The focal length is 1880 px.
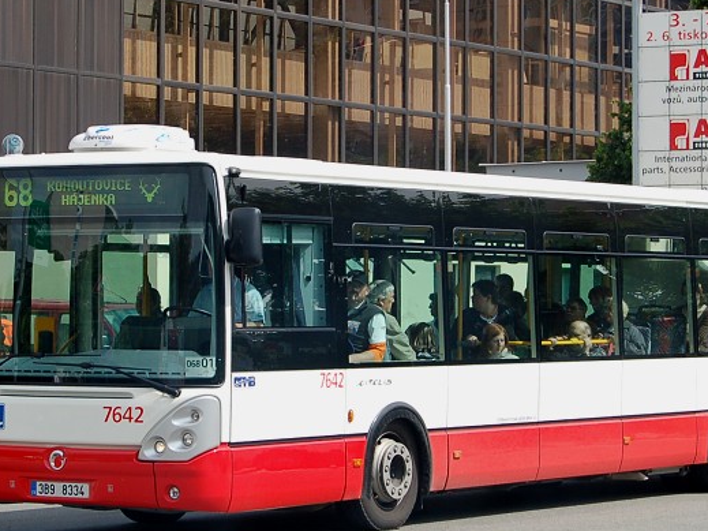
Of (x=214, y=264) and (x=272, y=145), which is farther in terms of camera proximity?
(x=272, y=145)

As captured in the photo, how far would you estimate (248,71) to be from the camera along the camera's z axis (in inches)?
2024

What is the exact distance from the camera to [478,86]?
5741cm

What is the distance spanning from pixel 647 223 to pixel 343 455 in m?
4.88

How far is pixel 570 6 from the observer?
199ft

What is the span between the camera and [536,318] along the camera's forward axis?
15.9 metres

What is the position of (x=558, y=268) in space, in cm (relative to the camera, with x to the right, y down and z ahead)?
(176, 2, 1618)

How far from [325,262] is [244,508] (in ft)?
6.47

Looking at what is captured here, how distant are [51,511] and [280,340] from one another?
14.1 feet

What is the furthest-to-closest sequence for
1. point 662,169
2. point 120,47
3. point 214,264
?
point 120,47, point 662,169, point 214,264

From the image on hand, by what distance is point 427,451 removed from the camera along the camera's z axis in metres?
14.6

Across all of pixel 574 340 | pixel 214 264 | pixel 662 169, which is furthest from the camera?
pixel 662 169

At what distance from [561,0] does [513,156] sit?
5.38m

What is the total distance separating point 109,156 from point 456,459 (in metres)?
3.76

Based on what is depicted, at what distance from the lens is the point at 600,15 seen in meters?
61.8

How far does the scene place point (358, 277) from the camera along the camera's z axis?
46.3ft

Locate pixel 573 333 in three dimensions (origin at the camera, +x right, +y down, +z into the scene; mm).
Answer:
(1915, 595, 16393)

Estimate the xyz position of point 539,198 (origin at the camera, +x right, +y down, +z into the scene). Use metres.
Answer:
(1.58, -0.57, 16.04)

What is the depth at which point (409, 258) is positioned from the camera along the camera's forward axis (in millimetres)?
14621

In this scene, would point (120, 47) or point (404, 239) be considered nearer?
point (404, 239)

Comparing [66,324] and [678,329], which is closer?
[66,324]

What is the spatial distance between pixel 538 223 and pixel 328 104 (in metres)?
37.7

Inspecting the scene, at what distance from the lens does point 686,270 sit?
1788 cm
